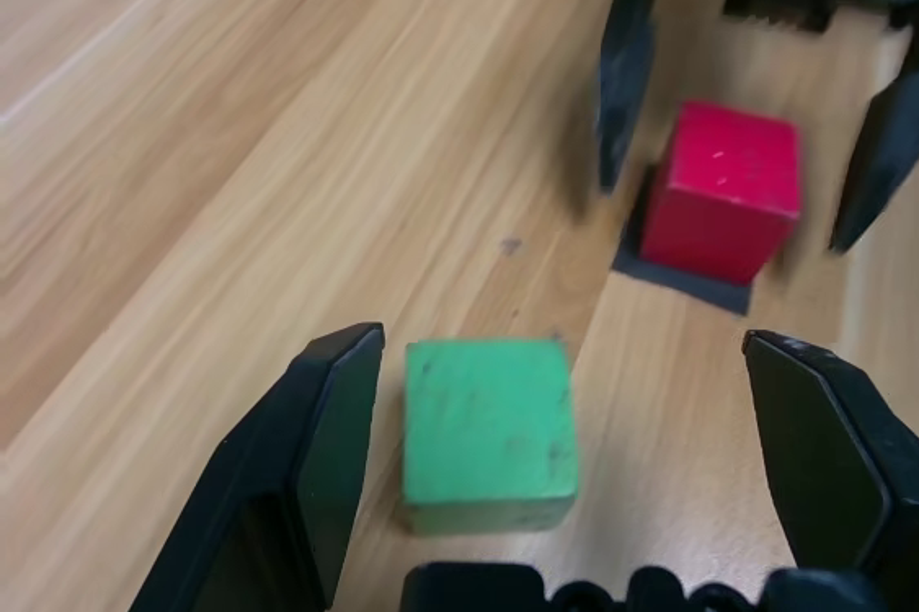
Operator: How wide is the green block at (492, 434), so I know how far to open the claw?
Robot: Maybe 39 millimetres.
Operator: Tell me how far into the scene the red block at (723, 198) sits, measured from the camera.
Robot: 189 millimetres from the camera.
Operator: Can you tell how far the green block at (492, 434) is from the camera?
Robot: Close to 148 millimetres.
